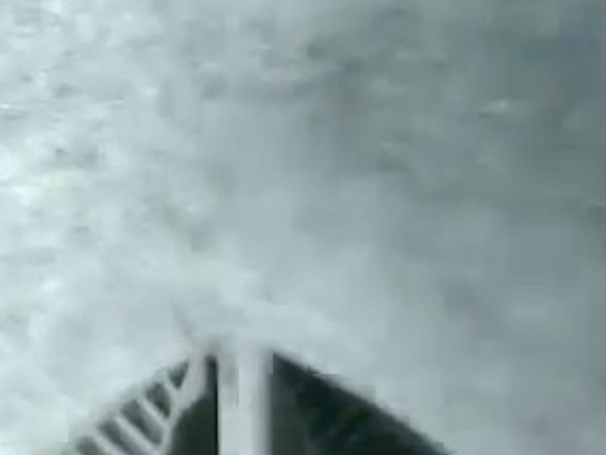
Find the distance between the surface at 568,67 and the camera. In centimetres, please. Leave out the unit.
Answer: 17
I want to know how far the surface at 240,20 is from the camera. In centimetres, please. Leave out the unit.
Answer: 17
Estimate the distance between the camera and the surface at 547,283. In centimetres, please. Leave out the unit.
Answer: 18
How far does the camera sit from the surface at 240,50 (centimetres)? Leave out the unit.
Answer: 18
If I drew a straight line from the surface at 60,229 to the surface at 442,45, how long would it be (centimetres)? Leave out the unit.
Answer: 8
